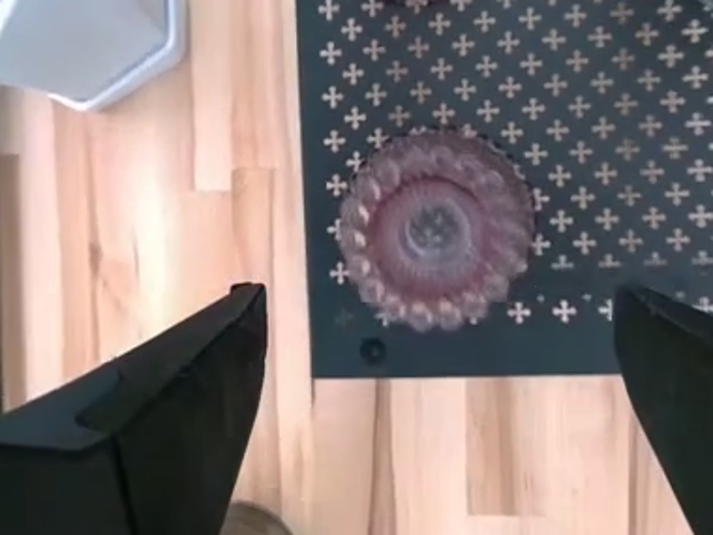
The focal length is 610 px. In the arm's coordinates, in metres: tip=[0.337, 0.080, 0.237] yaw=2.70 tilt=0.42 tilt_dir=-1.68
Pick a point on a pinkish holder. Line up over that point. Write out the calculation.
Pinkish holder: pixel (434, 229)
Going straight down, the gripper lands at: (453, 302)
Gap right in the image ≈ -0.004 m
Gap up in the image ≈ 0.016 m
Image right, in the arm's axes = (cos(yaw), sin(yaw)) = (cos(2.70), sin(2.70)) = (-0.904, 0.427)
Image up, in the arm's axes = (-sin(yaw), cos(yaw)) = (-0.427, -0.904)
Move = gap right × image right + gap up × image up = -0.004 × (-0.904, 0.427) + 0.016 × (-0.427, -0.904) = (-0.003, -0.016) m
New position = tip + move = (0.337, 0.080) + (-0.003, -0.016) = (0.334, 0.064) m
Distance to move = √((-0.003)² + (-0.016)²) = 0.016 m
Lined up before moving (within 0.02 m)? 0.016 < 0.02, so yes
